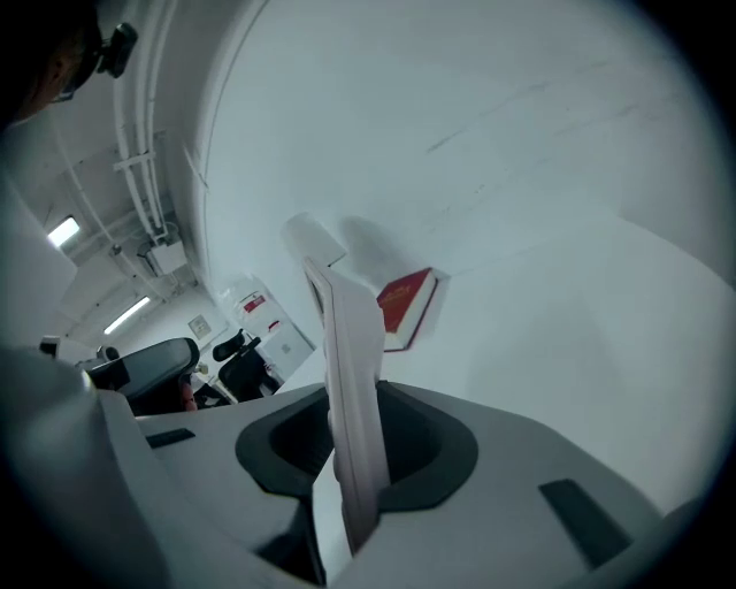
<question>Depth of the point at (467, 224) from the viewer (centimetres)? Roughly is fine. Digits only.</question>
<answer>36</answer>
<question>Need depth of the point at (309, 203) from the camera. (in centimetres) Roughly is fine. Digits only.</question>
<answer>57</answer>
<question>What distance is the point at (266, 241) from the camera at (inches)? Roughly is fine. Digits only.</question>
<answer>34</answer>
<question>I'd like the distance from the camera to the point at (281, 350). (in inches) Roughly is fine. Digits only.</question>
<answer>43</answer>
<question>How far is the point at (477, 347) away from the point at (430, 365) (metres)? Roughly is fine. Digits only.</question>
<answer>0.08</answer>
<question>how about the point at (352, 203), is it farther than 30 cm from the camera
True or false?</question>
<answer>true</answer>
